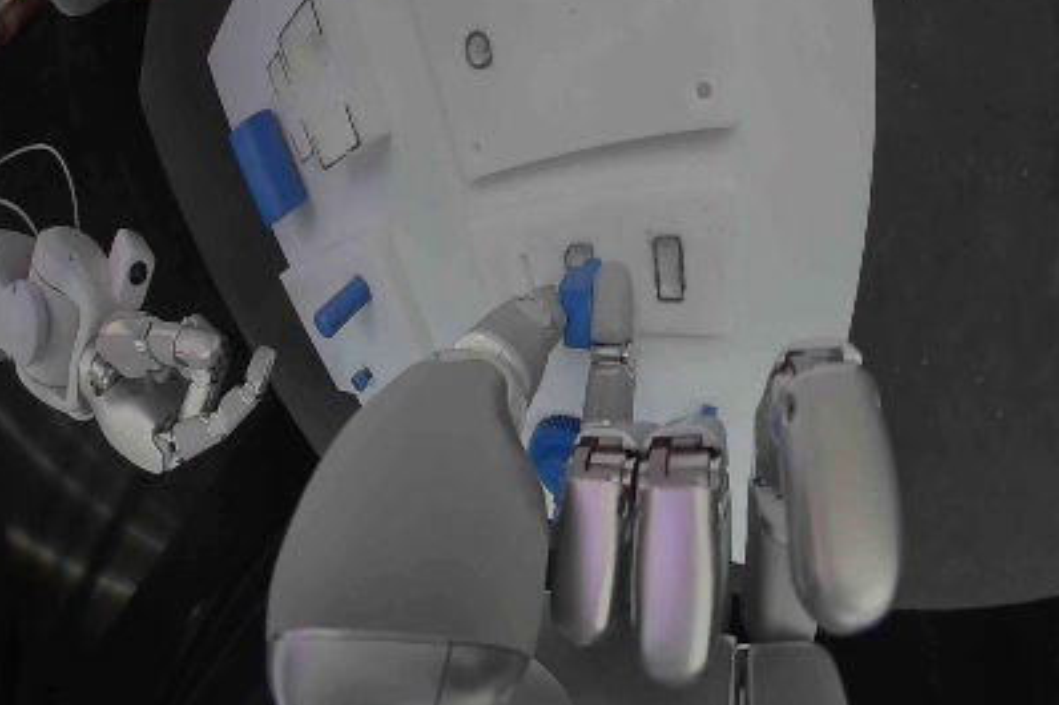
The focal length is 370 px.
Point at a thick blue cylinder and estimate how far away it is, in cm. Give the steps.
Location: (352, 293)
Edges: (319, 330), (366, 283)
Size in the image = √((366 − 319)² + (330 − 283)²) = 66 px
Real size ≈ 3.6 cm
Depth = focal length × real size / size in the image = 370 × 3.6 / 66 = 20.2 cm
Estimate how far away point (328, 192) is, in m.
0.194
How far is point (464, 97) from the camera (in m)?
0.126
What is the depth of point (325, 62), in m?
0.144
